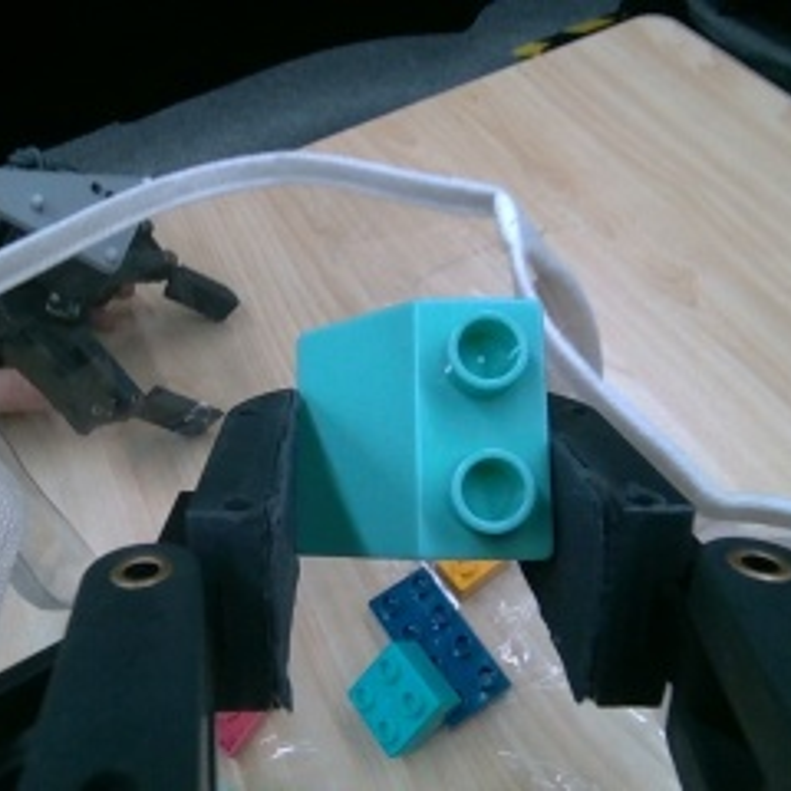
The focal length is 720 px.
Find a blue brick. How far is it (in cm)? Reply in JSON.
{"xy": [416, 614], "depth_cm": 31.6}
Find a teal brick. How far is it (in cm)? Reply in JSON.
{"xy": [420, 486], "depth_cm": 8.5}
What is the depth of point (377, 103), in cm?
141.2
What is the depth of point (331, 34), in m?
1.364
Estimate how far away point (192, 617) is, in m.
0.062
